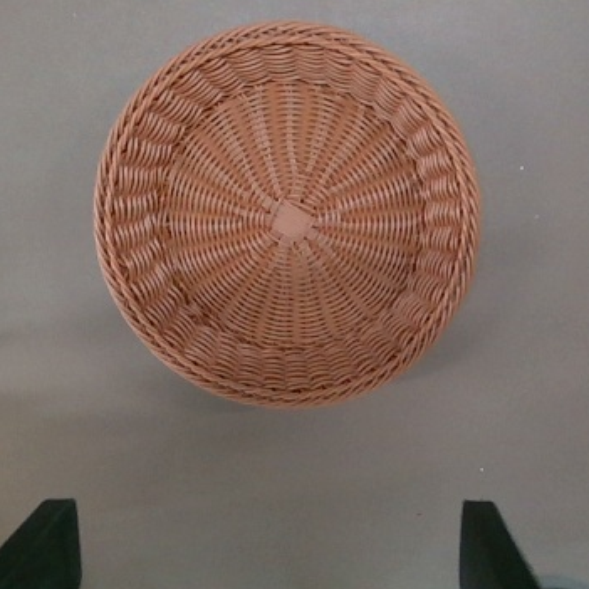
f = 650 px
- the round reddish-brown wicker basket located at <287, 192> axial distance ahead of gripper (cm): 38.8
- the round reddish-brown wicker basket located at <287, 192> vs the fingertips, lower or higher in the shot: higher
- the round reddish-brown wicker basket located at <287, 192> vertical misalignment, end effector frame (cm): 8.0 up
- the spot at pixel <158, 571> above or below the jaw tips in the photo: below
